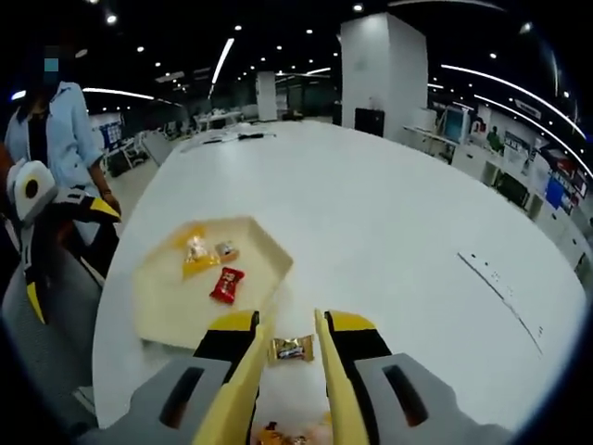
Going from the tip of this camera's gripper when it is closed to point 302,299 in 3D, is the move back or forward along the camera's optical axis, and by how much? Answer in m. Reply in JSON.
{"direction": "forward", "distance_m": 0.083}

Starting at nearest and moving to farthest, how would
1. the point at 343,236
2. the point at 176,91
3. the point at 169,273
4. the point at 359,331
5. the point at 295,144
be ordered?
1. the point at 359,331
2. the point at 169,273
3. the point at 343,236
4. the point at 295,144
5. the point at 176,91

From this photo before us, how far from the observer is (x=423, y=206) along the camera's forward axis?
36.5 centimetres

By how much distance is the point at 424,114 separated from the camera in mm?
1689

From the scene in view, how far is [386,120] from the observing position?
2.11 metres

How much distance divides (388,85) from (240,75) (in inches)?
180.84

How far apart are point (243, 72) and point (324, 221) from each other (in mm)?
6231

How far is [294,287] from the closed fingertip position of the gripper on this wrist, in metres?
0.10

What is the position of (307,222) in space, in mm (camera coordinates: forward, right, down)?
(330, 24, -8)

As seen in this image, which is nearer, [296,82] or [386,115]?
[386,115]

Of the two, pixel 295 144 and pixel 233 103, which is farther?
pixel 233 103

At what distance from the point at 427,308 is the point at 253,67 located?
6490 millimetres

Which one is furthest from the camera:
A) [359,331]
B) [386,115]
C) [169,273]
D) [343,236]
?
[386,115]

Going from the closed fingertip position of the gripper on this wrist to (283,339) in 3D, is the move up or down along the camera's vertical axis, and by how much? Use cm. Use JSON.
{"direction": "down", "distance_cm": 5.3}

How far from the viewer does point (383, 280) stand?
223mm

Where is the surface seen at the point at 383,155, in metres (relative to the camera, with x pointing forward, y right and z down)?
(0.670, 0.351, -0.279)

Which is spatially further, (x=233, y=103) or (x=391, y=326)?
(x=233, y=103)

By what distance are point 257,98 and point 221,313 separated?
6.22 meters

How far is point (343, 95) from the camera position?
257.9 cm

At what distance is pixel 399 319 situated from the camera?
0.18 metres

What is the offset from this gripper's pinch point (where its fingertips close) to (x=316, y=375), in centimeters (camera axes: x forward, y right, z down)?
(1.1, 1.0, 7.9)

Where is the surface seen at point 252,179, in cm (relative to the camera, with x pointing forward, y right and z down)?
(48.9, -10.4, -12.3)

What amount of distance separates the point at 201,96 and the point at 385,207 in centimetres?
617.3

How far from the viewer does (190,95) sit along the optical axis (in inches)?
165.64

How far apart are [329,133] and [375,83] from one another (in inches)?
76.71

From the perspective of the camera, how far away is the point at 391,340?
0.16 metres

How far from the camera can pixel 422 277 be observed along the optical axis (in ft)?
0.71
